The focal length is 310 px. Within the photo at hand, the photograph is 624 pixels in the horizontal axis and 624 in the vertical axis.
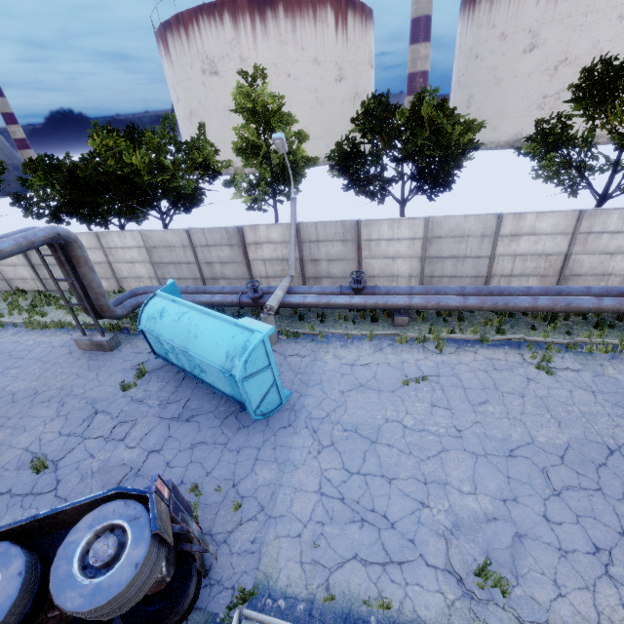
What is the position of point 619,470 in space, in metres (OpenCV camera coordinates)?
(7.08, 3.65, 7.18)

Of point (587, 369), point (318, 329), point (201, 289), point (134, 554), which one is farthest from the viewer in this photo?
point (201, 289)

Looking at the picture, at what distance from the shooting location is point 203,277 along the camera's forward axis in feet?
56.9

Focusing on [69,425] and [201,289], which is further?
[201,289]

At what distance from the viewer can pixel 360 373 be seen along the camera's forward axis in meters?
10.8

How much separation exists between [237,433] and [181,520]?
4472 mm

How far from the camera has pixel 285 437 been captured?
884cm

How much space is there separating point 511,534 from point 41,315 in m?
22.1

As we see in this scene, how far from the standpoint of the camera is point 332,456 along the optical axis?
818cm

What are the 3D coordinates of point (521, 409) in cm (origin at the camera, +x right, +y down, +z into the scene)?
(595, 279, 888)

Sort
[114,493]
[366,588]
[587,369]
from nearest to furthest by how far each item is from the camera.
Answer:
[114,493] < [366,588] < [587,369]

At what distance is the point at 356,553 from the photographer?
6250 mm

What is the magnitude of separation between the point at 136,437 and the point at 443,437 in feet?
28.9

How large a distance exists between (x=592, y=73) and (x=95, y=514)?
2114cm

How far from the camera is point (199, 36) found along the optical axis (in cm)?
6381

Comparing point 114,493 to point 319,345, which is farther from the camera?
point 319,345

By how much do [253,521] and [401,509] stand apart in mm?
3314

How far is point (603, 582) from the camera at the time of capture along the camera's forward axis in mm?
5543

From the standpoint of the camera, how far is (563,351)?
10758 millimetres

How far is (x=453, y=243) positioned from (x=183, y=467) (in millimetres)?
13291

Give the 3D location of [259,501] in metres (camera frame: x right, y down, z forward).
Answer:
(-1.23, 4.47, 7.35)

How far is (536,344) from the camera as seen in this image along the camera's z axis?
36.9 ft

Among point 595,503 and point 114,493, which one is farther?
point 595,503
